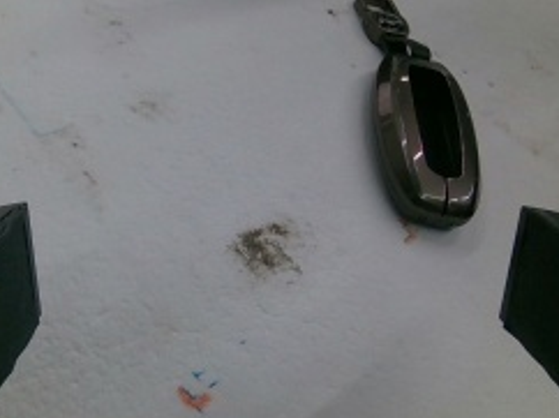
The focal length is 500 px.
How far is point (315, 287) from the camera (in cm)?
16.1
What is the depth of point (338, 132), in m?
0.208
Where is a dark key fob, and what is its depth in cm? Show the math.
Position in the image: (421, 116)
Endpoints: (373, 117), (463, 99)
Size in pixels = √((463 - 373)² + (117 - 99)²) = 92 px
True size ≈ 3.8 cm
Depth = focal length × true size / size in pixels = 500 × 3.8 / 92 = 20.7 cm
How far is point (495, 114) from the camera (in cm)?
23.7
